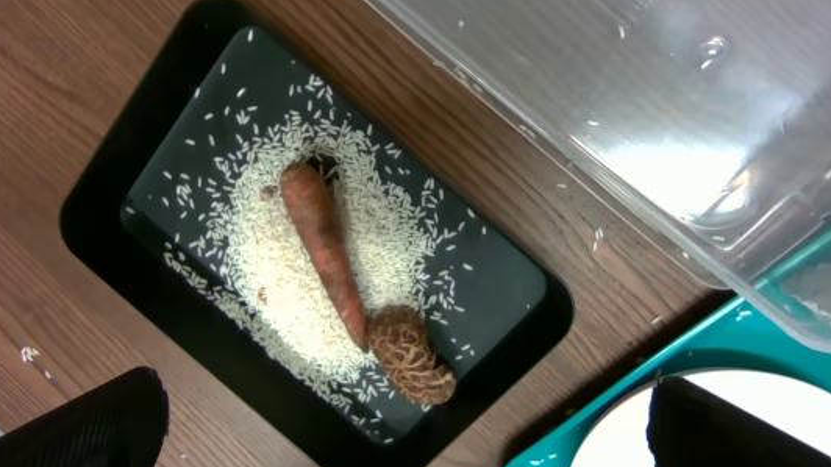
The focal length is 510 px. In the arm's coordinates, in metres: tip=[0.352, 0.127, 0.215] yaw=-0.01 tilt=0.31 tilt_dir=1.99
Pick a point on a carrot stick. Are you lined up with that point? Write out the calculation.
Carrot stick: at (302, 183)
Where the gripper would land: (455, 212)
Gap right in the image ~ -0.088 m
Gap up in the image ~ 0.017 m
Image right, in the arm's axes = (cos(yaw), sin(yaw)) = (cos(-0.01), sin(-0.01)) = (1.000, -0.010)
Image up, in the arm's axes = (-sin(yaw), cos(yaw)) = (0.010, 1.000)
Move = gap right * image right + gap up * image up = -0.088 * (1.000, -0.010) + 0.017 * (0.010, 1.000) = (-0.088, 0.018) m
Target = tip + move = (0.352, 0.127) + (-0.088, 0.018) = (0.264, 0.145) m
Distance to move = sqrt((-0.088)**2 + 0.018**2) = 0.090 m
Lined up (within 0.02 m)? 0.090 >= 0.02, so no
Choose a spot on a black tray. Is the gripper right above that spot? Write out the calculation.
Black tray: at (374, 439)
Where the gripper would land: (455, 212)
Gap right in the image ~ -0.051 m
Gap up in the image ~ -0.161 m
Image right, in the arm's axes = (cos(yaw), sin(yaw)) = (cos(-0.01), sin(-0.01)) = (1.000, -0.010)
Image up, in the arm's axes = (-sin(yaw), cos(yaw)) = (0.010, 1.000)
Move = gap right * image right + gap up * image up = -0.051 * (1.000, -0.010) + (-0.161) * (0.010, 1.000) = (-0.053, -0.160) m
Target = tip + move = (0.352, 0.127) + (-0.053, -0.160) = (0.299, -0.033) m
Distance to move = sqrt((-0.053)**2 + (-0.160)**2) = 0.169 m
Lined up (within 0.02 m)? 0.169 >= 0.02, so no
